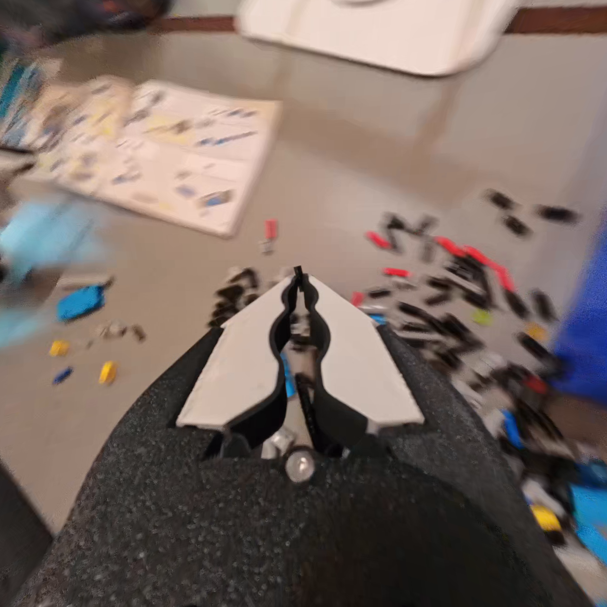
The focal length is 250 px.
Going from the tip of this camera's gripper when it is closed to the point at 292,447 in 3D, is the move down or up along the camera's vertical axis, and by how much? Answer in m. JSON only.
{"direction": "down", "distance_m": 0.114}

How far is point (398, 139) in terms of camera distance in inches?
7.31

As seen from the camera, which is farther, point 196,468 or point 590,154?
point 590,154

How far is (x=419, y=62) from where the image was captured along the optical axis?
185 millimetres

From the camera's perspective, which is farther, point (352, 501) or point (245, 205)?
point (245, 205)

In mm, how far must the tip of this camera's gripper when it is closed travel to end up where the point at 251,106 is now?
187

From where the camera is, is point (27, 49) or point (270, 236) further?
point (27, 49)

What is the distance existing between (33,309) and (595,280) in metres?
0.48

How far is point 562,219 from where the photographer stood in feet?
0.48

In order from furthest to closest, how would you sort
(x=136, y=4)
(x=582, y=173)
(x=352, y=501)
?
(x=136, y=4), (x=582, y=173), (x=352, y=501)

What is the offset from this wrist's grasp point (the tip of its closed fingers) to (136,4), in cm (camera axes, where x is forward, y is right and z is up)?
(13.4, -18.6, 32.0)

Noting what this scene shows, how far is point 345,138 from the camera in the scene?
0.20 meters

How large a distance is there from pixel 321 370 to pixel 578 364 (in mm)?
121

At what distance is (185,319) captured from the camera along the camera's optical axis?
22.1 cm

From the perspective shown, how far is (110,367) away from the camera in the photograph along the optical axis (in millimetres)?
230

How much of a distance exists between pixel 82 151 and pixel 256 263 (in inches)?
9.91

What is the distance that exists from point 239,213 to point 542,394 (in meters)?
0.24

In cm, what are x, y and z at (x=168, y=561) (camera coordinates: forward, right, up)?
(4.0, -2.1, -4.0)

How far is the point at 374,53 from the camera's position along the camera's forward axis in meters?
0.20

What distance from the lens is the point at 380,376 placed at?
7.5cm

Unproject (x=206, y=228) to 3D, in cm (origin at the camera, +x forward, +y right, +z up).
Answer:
(22.6, -8.6, 6.7)

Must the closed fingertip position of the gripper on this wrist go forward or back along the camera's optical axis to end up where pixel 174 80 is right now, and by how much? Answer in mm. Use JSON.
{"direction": "forward", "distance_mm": 119}

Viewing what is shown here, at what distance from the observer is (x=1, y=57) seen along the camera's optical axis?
0.41 meters

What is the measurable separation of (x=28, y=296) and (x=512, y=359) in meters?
0.46

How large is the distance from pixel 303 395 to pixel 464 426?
12.6 centimetres

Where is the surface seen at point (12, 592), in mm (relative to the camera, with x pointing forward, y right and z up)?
(205, -234, -232)

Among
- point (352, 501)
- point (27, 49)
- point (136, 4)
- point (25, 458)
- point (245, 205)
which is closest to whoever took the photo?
point (352, 501)
